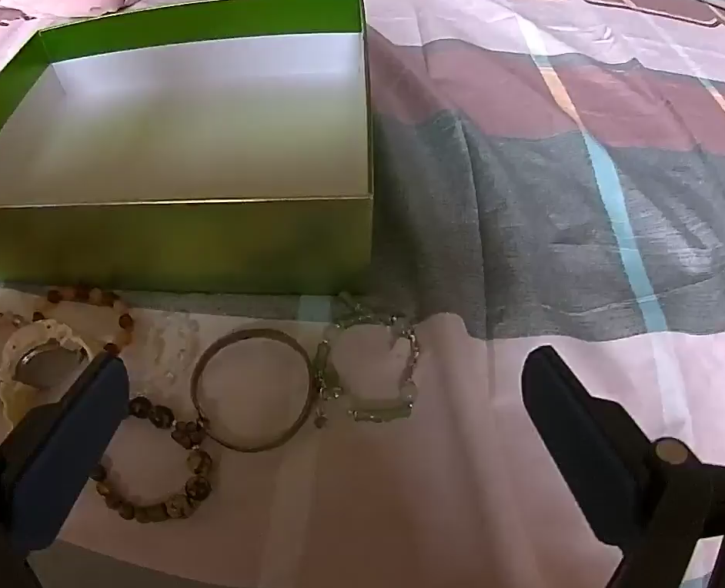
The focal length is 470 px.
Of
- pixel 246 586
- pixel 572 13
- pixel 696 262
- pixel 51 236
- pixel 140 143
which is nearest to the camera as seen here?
pixel 246 586

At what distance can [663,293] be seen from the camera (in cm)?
23.4

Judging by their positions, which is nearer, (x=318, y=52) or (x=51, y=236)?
(x=51, y=236)

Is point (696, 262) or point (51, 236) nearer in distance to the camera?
point (51, 236)

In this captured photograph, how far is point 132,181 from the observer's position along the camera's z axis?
280 millimetres

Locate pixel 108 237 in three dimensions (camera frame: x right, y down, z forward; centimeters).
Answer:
(-11.6, -2.3, 19.5)

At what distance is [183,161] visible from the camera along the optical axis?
288 mm

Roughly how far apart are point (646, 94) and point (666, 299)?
21.6 cm

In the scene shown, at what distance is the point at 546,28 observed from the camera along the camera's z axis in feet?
1.281

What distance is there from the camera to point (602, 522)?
71 mm

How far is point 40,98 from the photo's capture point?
29.9 cm

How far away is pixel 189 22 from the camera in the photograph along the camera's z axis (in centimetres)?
29.1

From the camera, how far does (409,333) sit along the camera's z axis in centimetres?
22.9

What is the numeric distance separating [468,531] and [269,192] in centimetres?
21.2

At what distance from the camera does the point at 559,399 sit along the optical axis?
0.298ft

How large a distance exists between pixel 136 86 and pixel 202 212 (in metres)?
0.238

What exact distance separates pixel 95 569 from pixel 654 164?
41.4 cm

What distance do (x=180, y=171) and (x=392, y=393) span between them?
19.4 cm

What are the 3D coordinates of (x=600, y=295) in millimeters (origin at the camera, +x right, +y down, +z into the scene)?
(130, 5, 236)

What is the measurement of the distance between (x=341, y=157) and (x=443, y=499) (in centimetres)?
20.7

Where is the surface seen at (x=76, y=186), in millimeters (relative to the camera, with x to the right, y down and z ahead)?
(-196, -68, 277)

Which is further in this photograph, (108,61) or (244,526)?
(108,61)

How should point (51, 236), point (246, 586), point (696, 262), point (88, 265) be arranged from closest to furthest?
point (246, 586) < point (51, 236) < point (88, 265) < point (696, 262)
